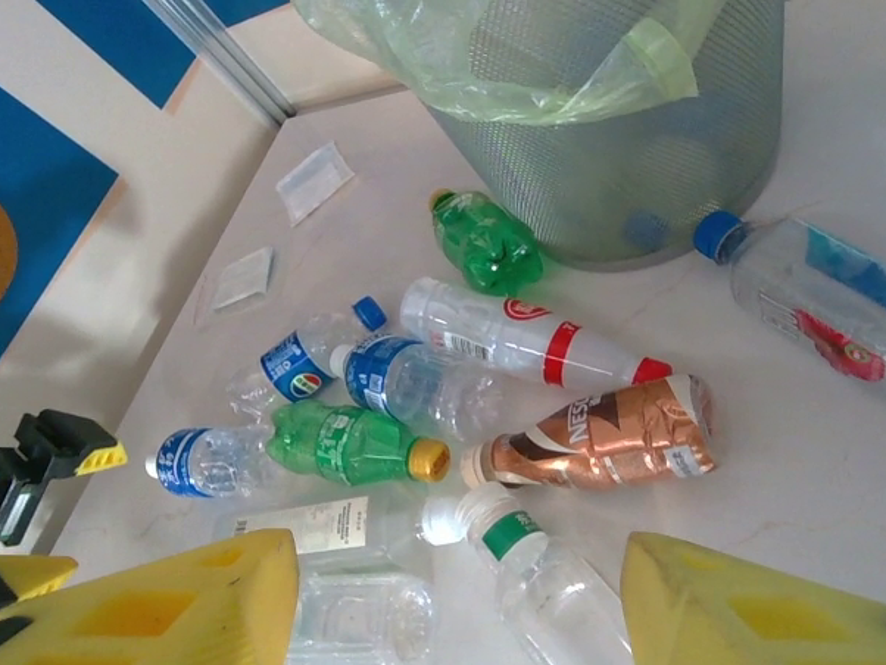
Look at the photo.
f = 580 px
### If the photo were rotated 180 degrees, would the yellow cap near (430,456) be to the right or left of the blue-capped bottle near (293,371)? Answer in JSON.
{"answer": "left"}

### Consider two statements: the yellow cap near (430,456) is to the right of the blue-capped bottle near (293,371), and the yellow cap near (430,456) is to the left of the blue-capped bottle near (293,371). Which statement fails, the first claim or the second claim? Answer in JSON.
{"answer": "the second claim"}

